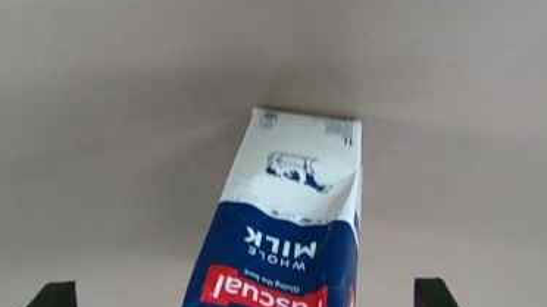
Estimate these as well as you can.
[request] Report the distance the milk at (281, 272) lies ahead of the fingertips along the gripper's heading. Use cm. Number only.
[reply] 9.1
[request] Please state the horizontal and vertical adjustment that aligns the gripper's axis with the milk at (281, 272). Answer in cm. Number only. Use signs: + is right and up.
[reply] (+1.0, -3.8)
